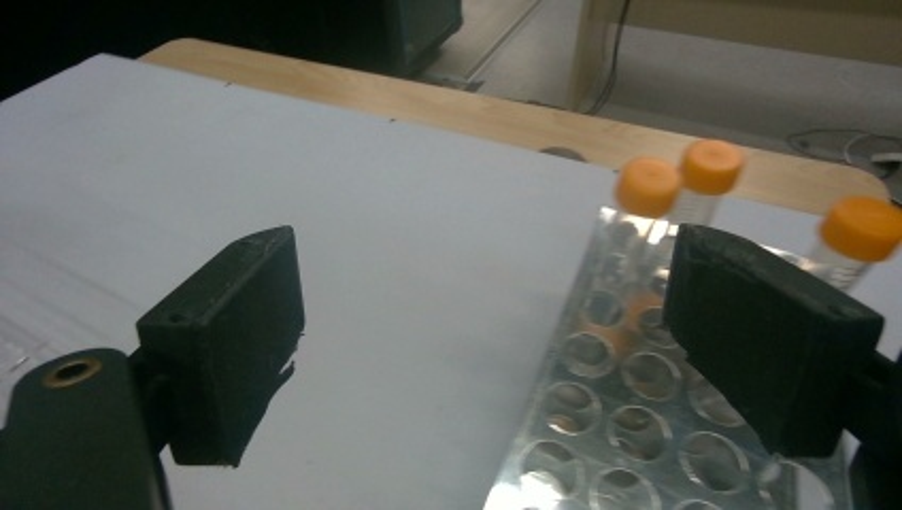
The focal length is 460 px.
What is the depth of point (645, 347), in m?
0.18
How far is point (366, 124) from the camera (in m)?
0.42
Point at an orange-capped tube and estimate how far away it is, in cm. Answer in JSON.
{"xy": [860, 230], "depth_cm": 14.3}
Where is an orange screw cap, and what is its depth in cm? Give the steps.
Position in the image: (711, 164)
Opposite edges: (712, 141), (712, 194)
Size in the image = 194 - 141 = 53 px
Physical size ~ 2.0 cm
Distance = focal length * physical size / size in the image = 460 * 2.0 / 53 = 17.4 cm
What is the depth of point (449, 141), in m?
0.40
